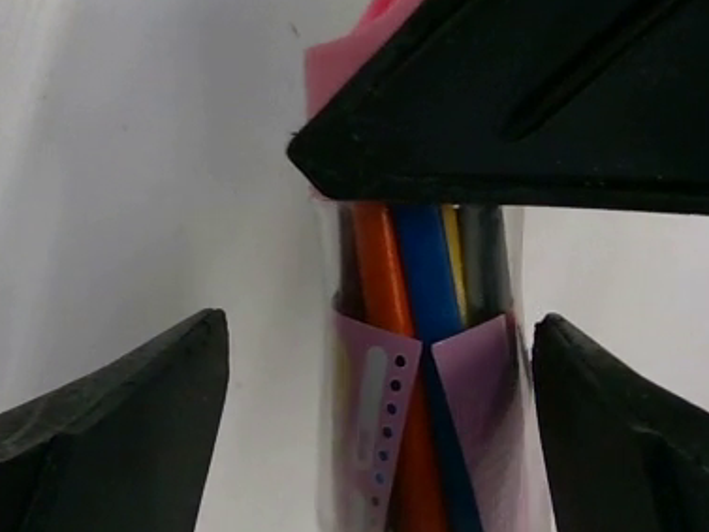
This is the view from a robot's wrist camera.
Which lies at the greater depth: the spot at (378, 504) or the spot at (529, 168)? The spot at (378, 504)
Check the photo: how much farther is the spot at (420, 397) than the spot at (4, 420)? 35 mm
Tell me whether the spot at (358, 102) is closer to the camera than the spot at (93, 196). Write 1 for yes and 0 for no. 1
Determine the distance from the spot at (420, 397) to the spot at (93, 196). 175 mm
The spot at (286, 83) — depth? 283 mm
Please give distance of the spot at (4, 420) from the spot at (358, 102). 64 mm
